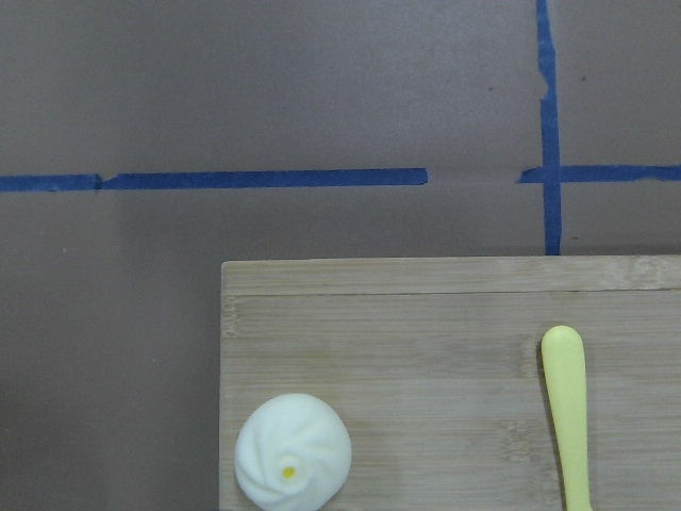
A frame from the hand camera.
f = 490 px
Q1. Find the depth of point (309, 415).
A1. Its depth is about 10 in.

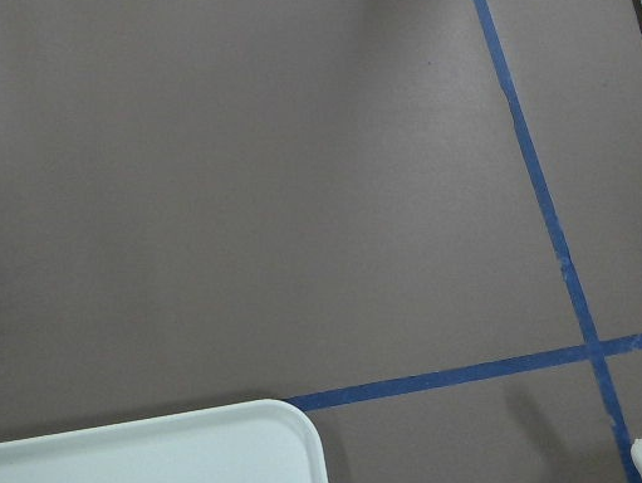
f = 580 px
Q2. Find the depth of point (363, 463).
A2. Its depth is about 14 in.

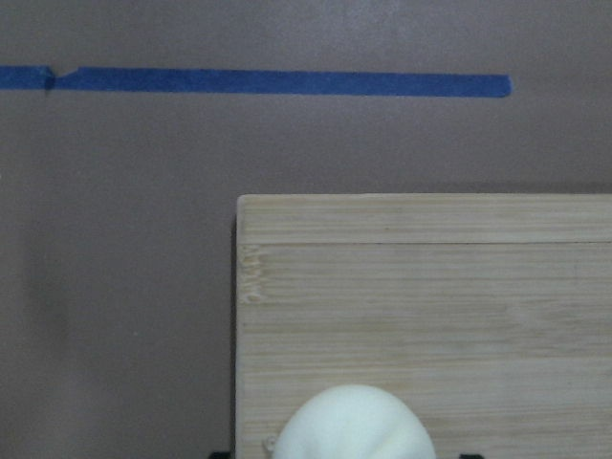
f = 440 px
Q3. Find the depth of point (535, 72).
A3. Its depth is about 8 in.

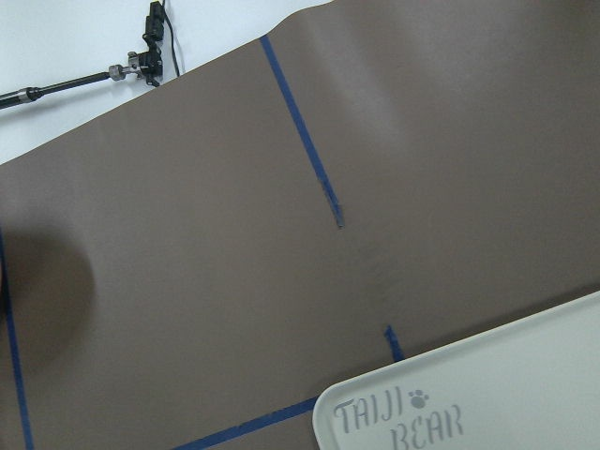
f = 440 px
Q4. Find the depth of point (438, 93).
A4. Its depth is about 17 in.

